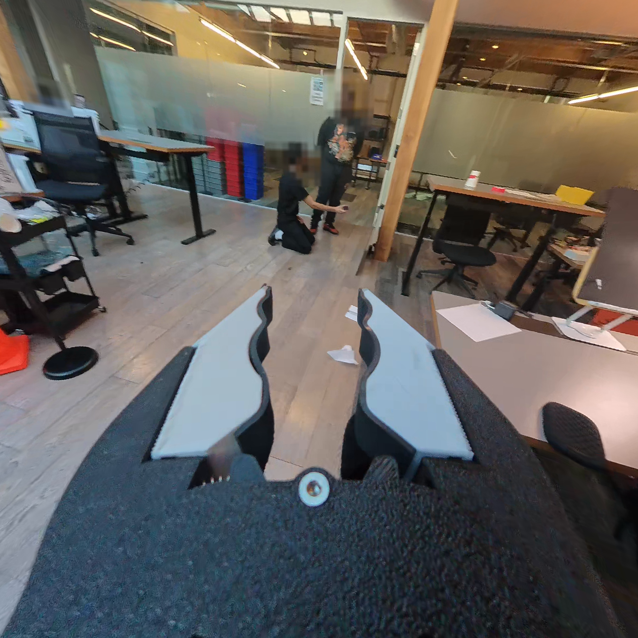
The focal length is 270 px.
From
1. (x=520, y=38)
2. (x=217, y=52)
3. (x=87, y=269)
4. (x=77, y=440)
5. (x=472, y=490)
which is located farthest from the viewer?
(x=217, y=52)

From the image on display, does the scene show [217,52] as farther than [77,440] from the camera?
Yes

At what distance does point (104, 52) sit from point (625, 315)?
22.190 ft

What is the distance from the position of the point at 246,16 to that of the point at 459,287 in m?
4.403

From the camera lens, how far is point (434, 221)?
4.327 meters

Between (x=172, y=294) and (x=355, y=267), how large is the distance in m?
1.915

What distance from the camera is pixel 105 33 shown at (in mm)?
3947

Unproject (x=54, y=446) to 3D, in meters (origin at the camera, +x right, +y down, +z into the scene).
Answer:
(-1.156, 0.556, 1.170)

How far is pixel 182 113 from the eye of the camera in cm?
427.2

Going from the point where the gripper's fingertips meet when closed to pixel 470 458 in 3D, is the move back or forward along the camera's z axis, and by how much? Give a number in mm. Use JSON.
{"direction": "back", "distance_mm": 91}

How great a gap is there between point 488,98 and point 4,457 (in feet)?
17.150

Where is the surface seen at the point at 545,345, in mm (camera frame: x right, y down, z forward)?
(890, 105, 1054)

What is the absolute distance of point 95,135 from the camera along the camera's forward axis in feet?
8.255

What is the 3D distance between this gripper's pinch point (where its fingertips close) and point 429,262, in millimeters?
3766

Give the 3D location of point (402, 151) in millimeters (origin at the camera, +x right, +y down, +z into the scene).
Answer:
(834, -1680, 2682)

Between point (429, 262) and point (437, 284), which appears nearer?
point (437, 284)

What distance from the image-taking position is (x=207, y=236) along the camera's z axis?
3339mm

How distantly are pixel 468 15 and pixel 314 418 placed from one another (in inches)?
177.01

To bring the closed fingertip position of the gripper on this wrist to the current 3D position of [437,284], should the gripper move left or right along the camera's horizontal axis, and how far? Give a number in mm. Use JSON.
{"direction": "right", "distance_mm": 1337}

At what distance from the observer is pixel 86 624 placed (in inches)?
1.46

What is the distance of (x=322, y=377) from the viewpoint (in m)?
1.674

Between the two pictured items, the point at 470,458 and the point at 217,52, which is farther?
the point at 217,52

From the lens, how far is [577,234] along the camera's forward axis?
3.105 m

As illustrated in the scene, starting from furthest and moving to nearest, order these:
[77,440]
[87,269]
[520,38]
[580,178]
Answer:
[580,178], [520,38], [87,269], [77,440]

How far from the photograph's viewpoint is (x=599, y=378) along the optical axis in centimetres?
92.8

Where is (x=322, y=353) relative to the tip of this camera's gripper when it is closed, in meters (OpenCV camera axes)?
(0.027, 0.251, 1.707)

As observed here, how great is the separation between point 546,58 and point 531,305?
2.873m
